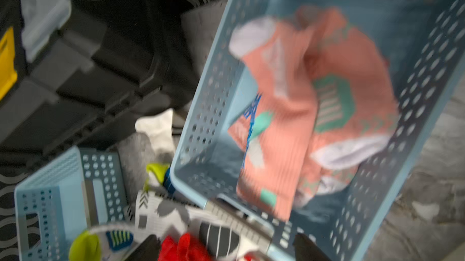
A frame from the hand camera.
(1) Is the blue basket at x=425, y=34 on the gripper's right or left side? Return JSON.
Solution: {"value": "right"}
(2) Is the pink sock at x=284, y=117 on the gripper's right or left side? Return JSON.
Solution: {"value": "right"}
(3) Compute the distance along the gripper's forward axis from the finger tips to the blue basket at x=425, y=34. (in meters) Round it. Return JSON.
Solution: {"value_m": 0.15}
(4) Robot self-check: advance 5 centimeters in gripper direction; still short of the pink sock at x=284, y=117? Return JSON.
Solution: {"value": true}
